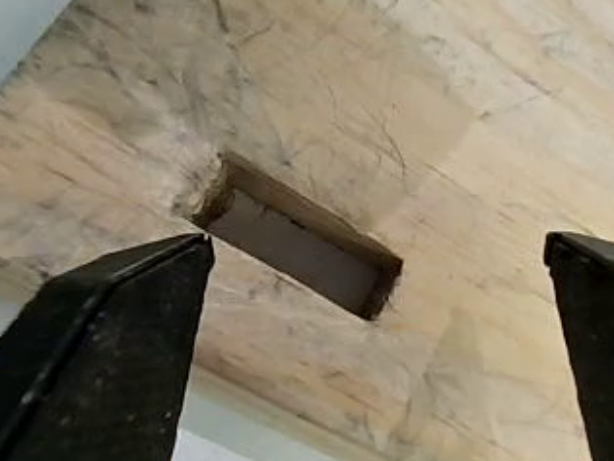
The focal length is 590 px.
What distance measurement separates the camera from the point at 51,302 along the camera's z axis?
0.073 metres

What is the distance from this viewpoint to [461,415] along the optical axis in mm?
107

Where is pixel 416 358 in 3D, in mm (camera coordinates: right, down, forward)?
(20, 24, 108)

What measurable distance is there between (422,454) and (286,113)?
6.8cm

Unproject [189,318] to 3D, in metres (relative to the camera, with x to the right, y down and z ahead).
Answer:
(-0.018, 0.013, 0.093)

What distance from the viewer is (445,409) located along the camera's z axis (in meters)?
0.106

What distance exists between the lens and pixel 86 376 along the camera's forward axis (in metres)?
0.068

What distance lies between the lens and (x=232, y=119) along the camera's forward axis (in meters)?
0.112

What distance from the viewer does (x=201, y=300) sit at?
3.65 inches

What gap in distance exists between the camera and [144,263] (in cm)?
8.2

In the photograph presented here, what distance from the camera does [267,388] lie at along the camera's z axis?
0.101 metres

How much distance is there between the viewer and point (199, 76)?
0.370ft

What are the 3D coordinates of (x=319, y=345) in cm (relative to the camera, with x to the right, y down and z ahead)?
(0.2, 2.0, 10.5)
